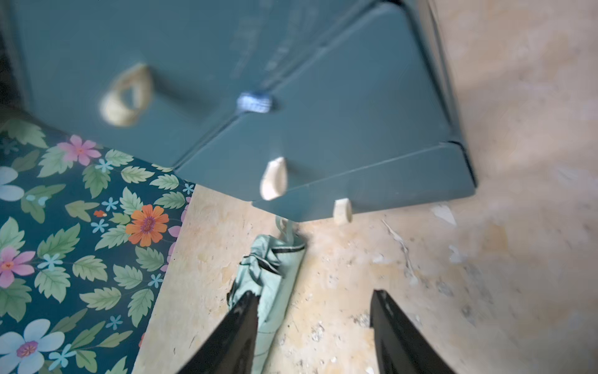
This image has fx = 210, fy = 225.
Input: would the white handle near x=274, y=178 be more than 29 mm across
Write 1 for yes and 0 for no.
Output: 0
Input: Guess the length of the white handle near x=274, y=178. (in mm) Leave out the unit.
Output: 24
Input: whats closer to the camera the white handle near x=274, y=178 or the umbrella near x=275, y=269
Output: white handle
